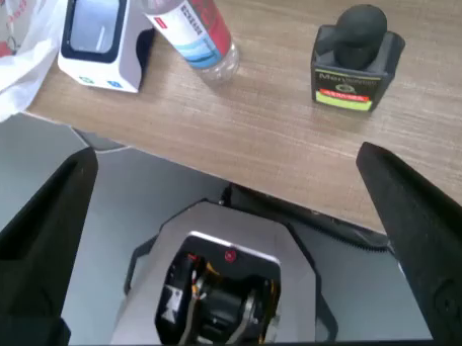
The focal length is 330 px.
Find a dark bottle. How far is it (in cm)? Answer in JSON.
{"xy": [359, 49], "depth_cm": 22.7}
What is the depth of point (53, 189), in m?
0.100
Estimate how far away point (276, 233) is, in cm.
82.8
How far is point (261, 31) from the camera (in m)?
0.376
